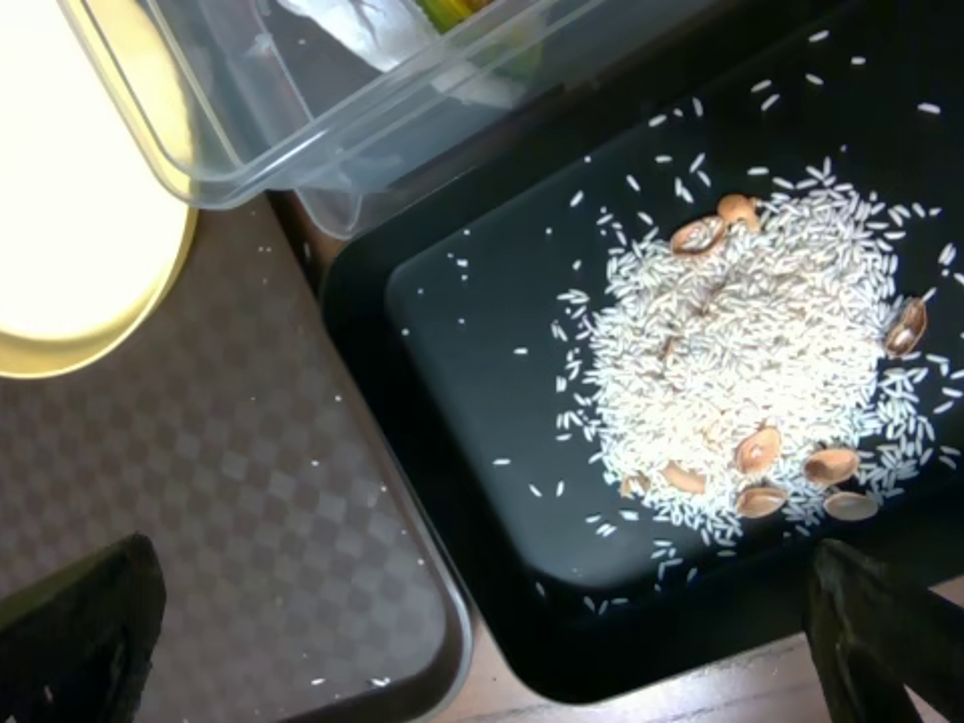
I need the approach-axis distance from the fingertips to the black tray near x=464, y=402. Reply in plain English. Along the gripper's pointing direction, the black tray near x=464, y=402 lies ahead of the fingertips by 16.4 centimetres.
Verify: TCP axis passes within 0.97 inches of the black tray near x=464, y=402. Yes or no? No.
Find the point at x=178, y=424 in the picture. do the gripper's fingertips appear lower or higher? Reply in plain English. In the picture, the gripper's fingertips appear lower than the point at x=178, y=424.
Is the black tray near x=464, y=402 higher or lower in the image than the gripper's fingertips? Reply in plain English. In the image, the black tray near x=464, y=402 appears higher than the gripper's fingertips.
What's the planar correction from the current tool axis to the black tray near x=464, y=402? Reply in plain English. To line the gripper up with the black tray near x=464, y=402 in its own frame, it should move 0.5 centimetres to the left and 5.6 centimetres down.
